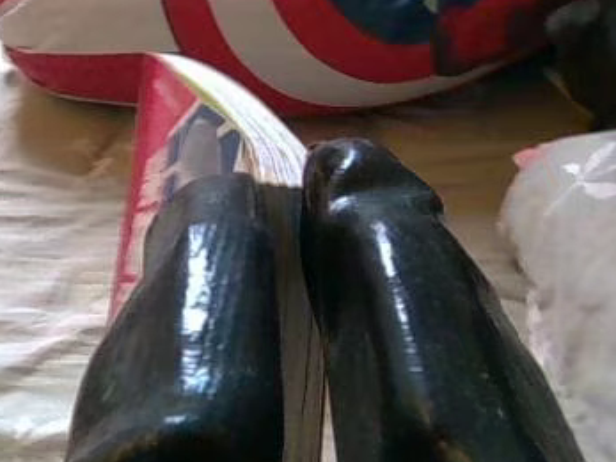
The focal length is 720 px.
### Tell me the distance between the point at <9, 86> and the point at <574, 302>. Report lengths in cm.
68.2 cm.

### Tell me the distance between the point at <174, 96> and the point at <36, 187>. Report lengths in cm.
58.3 cm.

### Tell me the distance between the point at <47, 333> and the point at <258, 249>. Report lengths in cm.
52.7 cm.

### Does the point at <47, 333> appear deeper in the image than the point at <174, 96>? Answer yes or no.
Yes.

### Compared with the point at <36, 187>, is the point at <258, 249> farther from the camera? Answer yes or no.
No.

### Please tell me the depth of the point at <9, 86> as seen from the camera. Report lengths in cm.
83.7 cm.

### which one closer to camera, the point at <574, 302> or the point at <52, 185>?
The point at <574, 302>.

